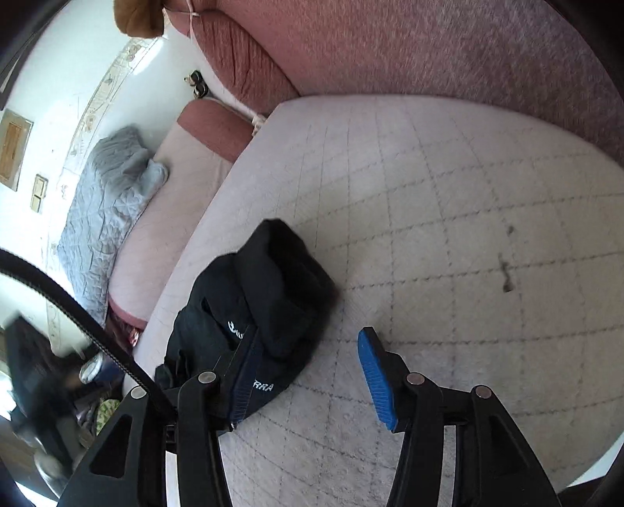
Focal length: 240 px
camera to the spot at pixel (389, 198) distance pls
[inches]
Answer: roughly 6.1 in
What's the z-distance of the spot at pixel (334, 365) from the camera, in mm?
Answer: roughly 133 mm
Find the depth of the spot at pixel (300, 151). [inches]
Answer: roughly 11.3 in
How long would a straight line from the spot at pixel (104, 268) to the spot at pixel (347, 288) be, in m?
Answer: roughly 0.819 m
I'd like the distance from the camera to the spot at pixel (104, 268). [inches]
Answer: roughly 22.9 in
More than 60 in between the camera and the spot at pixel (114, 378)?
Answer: no
